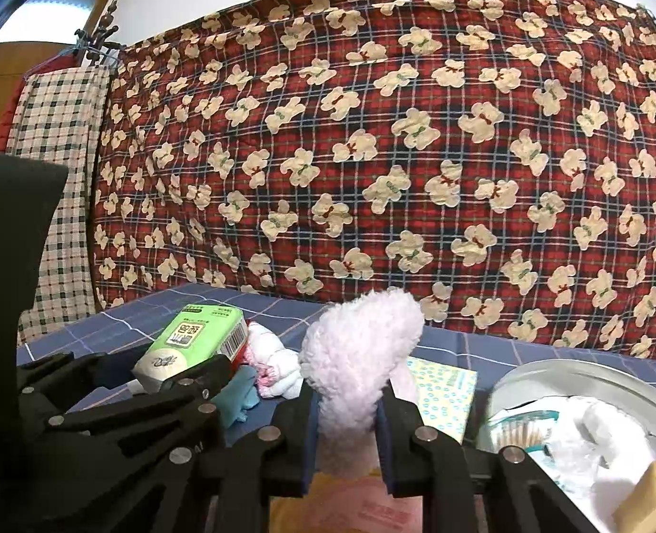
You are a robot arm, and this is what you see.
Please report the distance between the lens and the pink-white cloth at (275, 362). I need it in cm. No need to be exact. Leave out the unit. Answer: 27
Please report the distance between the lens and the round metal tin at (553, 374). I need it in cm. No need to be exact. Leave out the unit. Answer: 23
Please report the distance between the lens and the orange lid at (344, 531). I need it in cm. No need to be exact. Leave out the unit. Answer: 9
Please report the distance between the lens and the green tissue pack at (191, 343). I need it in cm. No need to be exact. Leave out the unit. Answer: 15
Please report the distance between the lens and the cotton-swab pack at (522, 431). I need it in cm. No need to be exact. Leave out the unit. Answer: 16
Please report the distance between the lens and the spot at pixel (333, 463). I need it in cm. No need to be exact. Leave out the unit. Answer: 9
